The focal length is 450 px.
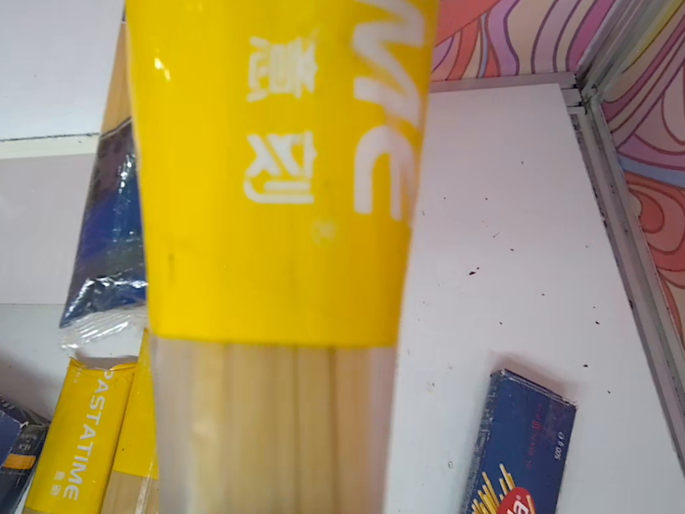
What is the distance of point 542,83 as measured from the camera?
0.690 meters

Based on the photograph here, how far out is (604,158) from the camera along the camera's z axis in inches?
25.97

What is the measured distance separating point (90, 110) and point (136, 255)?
0.108m

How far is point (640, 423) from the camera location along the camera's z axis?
20.20 inches

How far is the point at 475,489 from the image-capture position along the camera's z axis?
0.457 meters

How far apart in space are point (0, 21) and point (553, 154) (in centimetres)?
61.5

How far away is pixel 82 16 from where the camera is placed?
248 mm

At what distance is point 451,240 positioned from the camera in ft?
1.905

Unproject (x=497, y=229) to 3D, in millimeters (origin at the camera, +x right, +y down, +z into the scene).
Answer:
(181, -34, 587)

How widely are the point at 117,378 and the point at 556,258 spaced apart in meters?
0.523

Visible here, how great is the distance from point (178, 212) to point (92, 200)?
0.155 metres

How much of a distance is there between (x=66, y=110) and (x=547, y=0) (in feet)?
1.950

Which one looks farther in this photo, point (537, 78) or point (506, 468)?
point (537, 78)

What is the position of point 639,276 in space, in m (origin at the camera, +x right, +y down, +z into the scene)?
(0.333, 0.018, 0.591)

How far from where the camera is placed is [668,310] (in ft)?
1.915

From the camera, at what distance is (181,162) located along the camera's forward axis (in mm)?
54

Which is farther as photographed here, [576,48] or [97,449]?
[576,48]

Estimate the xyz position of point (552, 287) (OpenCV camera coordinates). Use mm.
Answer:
(229, 30, 561)

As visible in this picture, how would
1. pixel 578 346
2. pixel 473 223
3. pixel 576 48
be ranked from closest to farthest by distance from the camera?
pixel 578 346
pixel 473 223
pixel 576 48

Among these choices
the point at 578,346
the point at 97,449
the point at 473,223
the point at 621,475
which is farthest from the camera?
the point at 473,223

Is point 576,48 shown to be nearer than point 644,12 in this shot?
No

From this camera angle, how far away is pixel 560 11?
61.1 cm

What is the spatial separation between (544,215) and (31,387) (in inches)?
25.79
